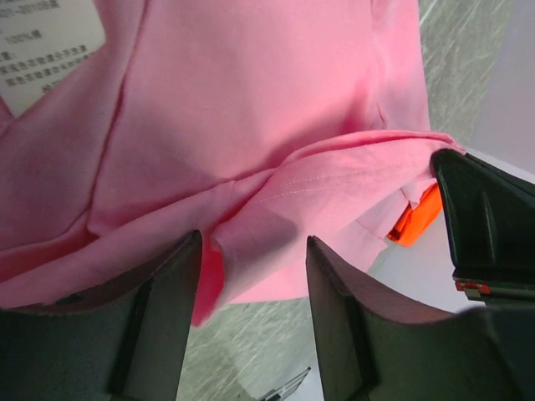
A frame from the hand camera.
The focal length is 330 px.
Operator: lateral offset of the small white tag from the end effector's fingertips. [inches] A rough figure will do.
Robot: left 2
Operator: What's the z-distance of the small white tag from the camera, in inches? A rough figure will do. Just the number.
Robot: 3
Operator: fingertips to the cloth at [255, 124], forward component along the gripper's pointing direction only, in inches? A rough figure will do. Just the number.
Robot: 2
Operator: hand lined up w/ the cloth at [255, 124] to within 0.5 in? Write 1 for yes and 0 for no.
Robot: 0
